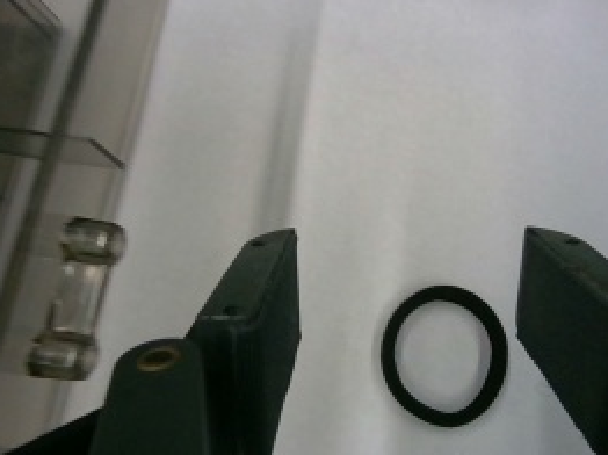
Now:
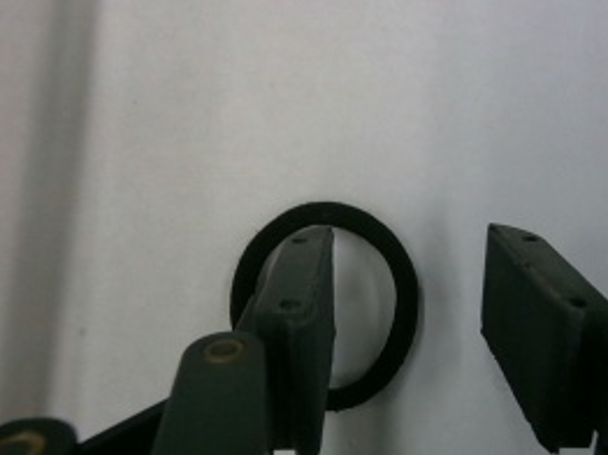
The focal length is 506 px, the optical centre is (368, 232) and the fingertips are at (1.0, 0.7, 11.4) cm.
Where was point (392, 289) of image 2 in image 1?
[489, 346]
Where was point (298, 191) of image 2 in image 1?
[425, 277]
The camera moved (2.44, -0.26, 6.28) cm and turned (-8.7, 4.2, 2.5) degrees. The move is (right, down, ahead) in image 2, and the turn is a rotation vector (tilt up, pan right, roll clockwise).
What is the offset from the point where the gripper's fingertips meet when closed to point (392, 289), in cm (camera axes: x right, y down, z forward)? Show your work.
Match in image 1: (489, 346)
Lens distortion: small
Corrected for the turn = (489, 346) rotated by (8.7, -4.2, -2.5) degrees = (451, 262)
Disparity in x = 451 - 392 = 59 px
Pixels from centre = 451 - 368 = 83 px
Depth = (focal length * move right - pixels from centre * move ahead) / disparity = (506 * 2.44 - 83 * 6.28) / 59 = (1234.64 - 521.24) / 59 = 713.4 / 59 = 12.1 cm
Right of the camera = (x - centre x) * depth / focal length = (392 - 368) * 12.1 / 506 = 0.6 cm
Down from the camera = (y - centre y) * depth / focal length = (289 - 232) * 12.1 / 506 = 1.4 cm
From the fingertips = (right, down, depth) - fingertips = (0.6, 1.4, 12.1) - (1.0, 0.7, 11.4) = (-0.4, 0.7, 0.7) cm
If I closed now, would that point be between the fingertips? yes
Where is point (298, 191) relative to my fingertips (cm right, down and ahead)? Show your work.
Match in image 1: (425, 277)
Lens distortion: small
Corrected for the turn = (425, 277) rotated by (8.7, -4.2, -2.5) degrees = (388, 198)
Disparity in x = 388 - 298 = 90 px
Pixels from centre = 388 - 368 = 20 px
Depth = (focal length * move right - pixels from centre * move ahead) / disparity = (506 * 2.44 - 20 * 6.28) / 90 = (1234.64 - 125.6) / 90 = 1109.04 / 90 = 12.3 cm
Right of the camera = (x - centre x) * depth / focal length = (298 - 368) * 12.3 / 506 = -1.7 cm
Down from the camera = (y - centre y) * depth / focal length = (191 - 232) * 12.3 / 506 = -1.0 cm
From the fingertips = (right, down, depth) - fingertips = (-1.7, -1.0, 12.3) - (1.0, 0.7, 11.4) = (-2.7, -1.7, 0.9) cm
If I closed now, would that point be between the fingertips? maybe
